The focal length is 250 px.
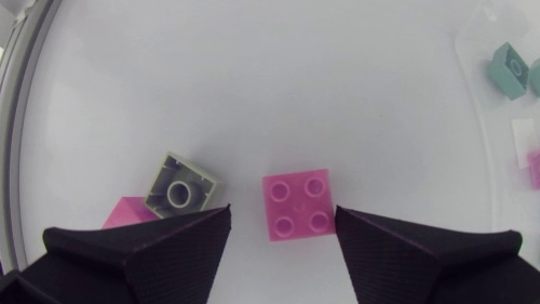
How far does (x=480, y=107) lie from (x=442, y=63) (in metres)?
0.043

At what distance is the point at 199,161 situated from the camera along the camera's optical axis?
138 millimetres

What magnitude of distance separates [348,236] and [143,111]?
0.468 feet

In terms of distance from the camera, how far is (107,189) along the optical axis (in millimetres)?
141

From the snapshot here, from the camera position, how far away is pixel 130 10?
0.550ft

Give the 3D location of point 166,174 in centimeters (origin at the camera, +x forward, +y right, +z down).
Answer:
(11.9, -5.3, 1.2)

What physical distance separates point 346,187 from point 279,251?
0.050 metres

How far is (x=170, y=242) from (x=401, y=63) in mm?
160

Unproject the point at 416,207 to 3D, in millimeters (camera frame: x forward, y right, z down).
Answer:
(122, 84, 33)

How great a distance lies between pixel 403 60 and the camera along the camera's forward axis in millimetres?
137

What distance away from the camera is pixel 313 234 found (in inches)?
4.22

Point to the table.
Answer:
(275, 53)

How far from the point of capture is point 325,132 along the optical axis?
134 millimetres

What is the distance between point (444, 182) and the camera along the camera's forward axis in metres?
0.122

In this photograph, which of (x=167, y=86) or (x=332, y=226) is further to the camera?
(x=167, y=86)

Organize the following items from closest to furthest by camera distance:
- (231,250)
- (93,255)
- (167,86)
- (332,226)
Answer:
(93,255)
(332,226)
(231,250)
(167,86)

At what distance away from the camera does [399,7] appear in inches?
5.68

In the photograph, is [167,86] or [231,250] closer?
[231,250]
